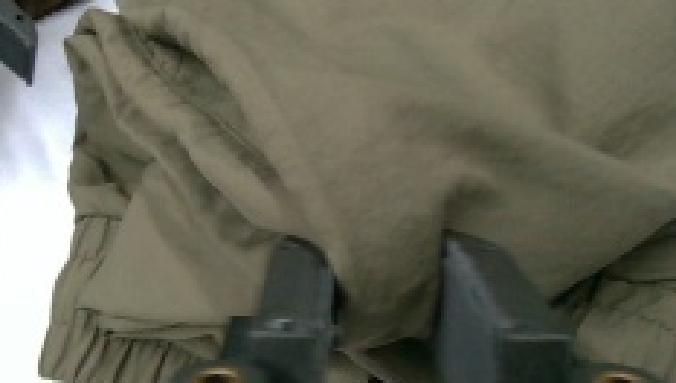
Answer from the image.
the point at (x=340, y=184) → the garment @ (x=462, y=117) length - 2 cm
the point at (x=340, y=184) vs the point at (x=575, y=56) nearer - the point at (x=340, y=184)
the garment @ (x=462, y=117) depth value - 10 cm
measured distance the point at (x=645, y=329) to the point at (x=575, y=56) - 6 cm
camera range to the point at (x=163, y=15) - 17 cm
